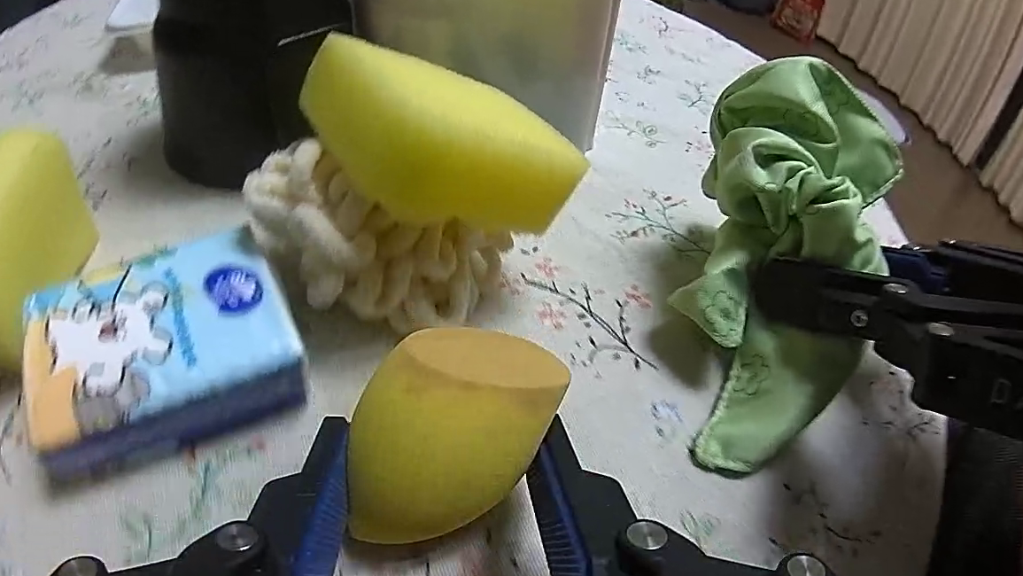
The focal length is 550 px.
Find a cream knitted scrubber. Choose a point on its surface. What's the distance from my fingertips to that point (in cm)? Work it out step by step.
Where the fingertips would meet: at (437, 436), depth ≈ 13.1 cm
Cream knitted scrubber: at (382, 268), depth ≈ 14.0 cm
Ahead = object depth - fingertip depth = 14.0 - 13.1 = 0.9 cm
Right of the fingertips ≈ -1.4 cm
Down from the fingertips ≈ -4.1 cm
Distance = sqrt(ahead^2 + right^2 + down^2) = sqrt(0.9^2 + (-1.4)^2 + (-4.1)^2) = 4.4 cm
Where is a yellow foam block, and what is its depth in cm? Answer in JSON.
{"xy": [1, 241], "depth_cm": 11.8}
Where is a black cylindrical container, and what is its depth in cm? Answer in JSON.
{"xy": [240, 19], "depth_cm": 15.7}
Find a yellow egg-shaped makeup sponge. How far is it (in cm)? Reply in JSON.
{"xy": [444, 436], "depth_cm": 9.9}
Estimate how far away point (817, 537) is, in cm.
12.4
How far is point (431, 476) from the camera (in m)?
0.099
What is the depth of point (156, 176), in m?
0.201
